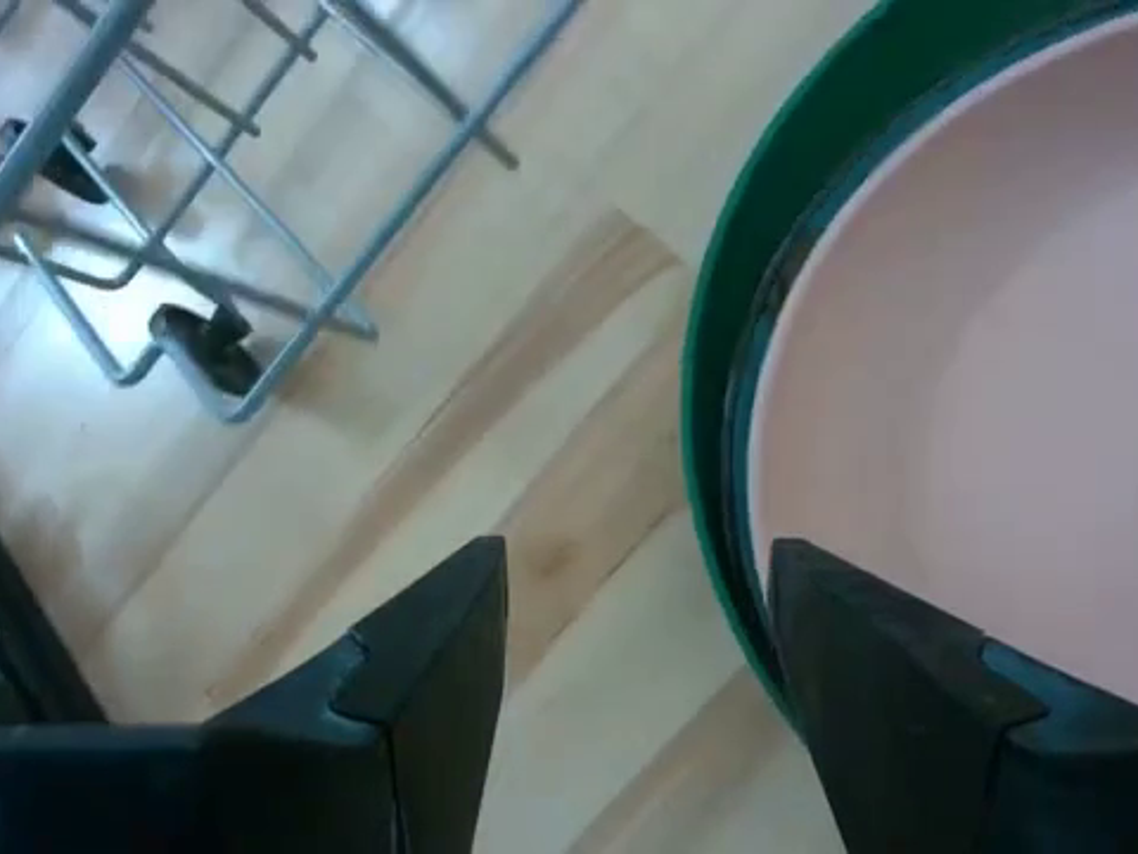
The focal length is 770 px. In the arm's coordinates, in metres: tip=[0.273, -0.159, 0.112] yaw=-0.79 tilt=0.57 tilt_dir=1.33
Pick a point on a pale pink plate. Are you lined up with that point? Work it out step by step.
Pale pink plate: pixel (1041, 402)
Spot straight below the gripper: (721, 554)
Error right in the picture ≈ 0.073 m
Error up in the picture ≈ 0.034 m
Picture right, in the arm's axes = (cos(yaw), sin(yaw)) = (cos(-0.79), sin(-0.79)) = (0.704, -0.710)
Picture up, in the arm's axes = (-sin(yaw), cos(yaw)) = (0.710, 0.704)
Move = error right · picture right + error up · picture up = 0.073 · (0.704, -0.710) + 0.034 · (0.710, 0.704) = (0.076, -0.028) m
New position = tip + move = (0.273, -0.159) + (0.076, -0.028) = (0.349, -0.187) m
Length of the move = √(0.076² + (-0.028)²) = 0.081 m
Lined up (within 0.02 m)? 0.081 ≥ 0.02, so no
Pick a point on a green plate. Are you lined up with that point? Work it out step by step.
Green plate: pixel (925, 46)
Spot straight below the gripper: (721, 554)
Error right in the picture ≈ 0.053 m
Error up in the picture ≈ 0.126 m
Picture right, in the arm's axes = (cos(yaw), sin(yaw)) = (cos(-0.79), sin(-0.79)) = (0.704, -0.710)
Picture up, in the arm's axes = (-sin(yaw), cos(yaw)) = (0.710, 0.704)
Move = error right · picture right + error up · picture up = 0.053 · (0.704, -0.710) + 0.126 · (0.710, 0.704) = (0.127, 0.051) m
New position = tip + move = (0.273, -0.159) + (0.127, 0.051) = (0.400, -0.108) m
Length of the move = √(0.127² + 0.051²) = 0.137 m
Lined up (within 0.02 m)? 0.137 ≥ 0.02, so no
